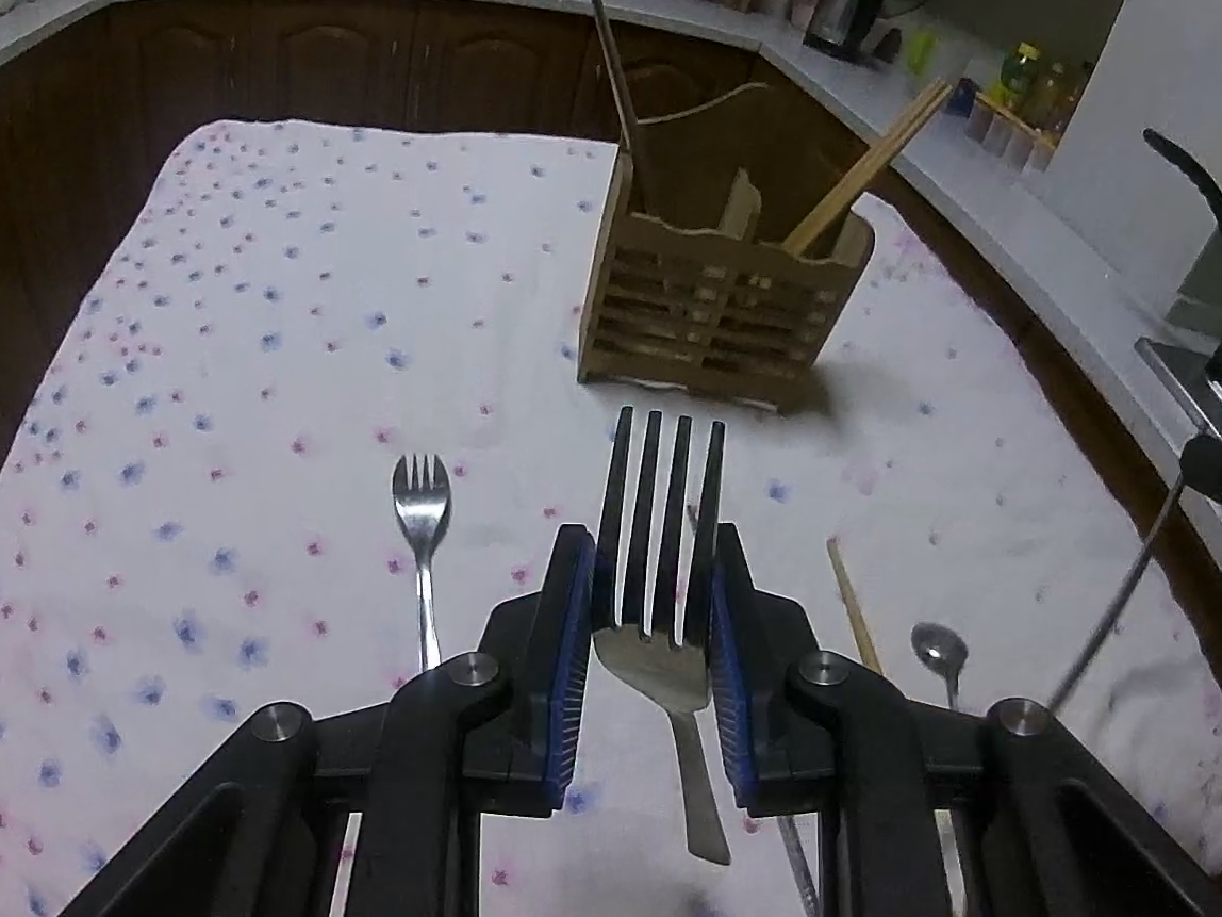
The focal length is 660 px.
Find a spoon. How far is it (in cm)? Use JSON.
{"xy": [936, 647], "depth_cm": 31.4}
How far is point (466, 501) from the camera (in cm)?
31.9
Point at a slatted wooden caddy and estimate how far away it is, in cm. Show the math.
Position in the image: (699, 300)
Endpoints: (703, 394), (767, 86)
Apparent size = √((767 − 703)² + (394 − 86)²) = 315 px
Physical size ≈ 19.4 cm
Distance = focal length × physical size / apparent size = 660 × 19.4 / 315 = 40.6 cm
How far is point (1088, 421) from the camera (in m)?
0.554
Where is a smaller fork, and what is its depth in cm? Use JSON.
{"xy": [422, 488], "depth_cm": 31.6}
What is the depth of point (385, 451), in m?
0.327
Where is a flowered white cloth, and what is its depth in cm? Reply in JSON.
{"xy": [315, 306], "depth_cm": 39.2}
